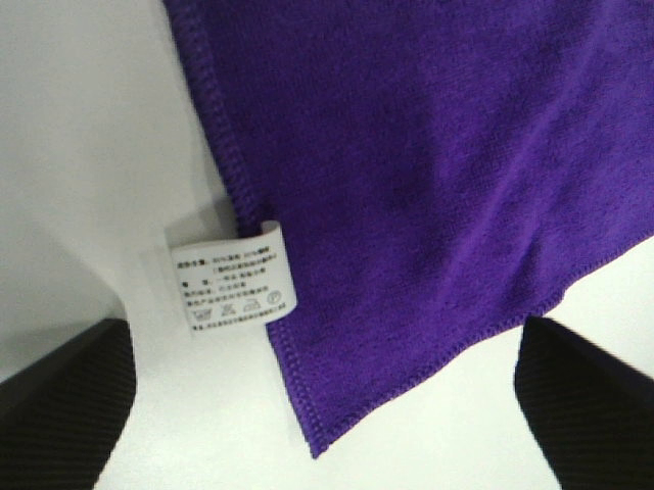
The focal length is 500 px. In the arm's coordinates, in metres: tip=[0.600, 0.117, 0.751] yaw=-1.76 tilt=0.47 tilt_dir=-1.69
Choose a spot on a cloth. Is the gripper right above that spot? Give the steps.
Cloth: at (429, 153)
Spot straight below the gripper: (286, 312)
Offset right in the image ≈ 0.047 m
Offset up in the image ≈ 0.041 m
Image right, in the arm's axes = (cos(yaw), sin(yaw)) = (cos(-1.76), sin(-1.76)) = (-0.188, -0.982)
Image up, in the arm's axes = (-sin(yaw), cos(yaw)) = (0.982, -0.188)
Move = offset right × image right + offset up × image up = 0.047 × (-0.188, -0.982) + 0.041 × (0.982, -0.188) = (0.031, -0.054) m
New position = tip + move = (0.600, 0.117) + (0.031, -0.054) = (0.631, 0.063) m
Distance to move = √(0.031² + (-0.054)²) = 0.062 m
Lined up (within 0.02 m)? 0.062 ≥ 0.02, so no
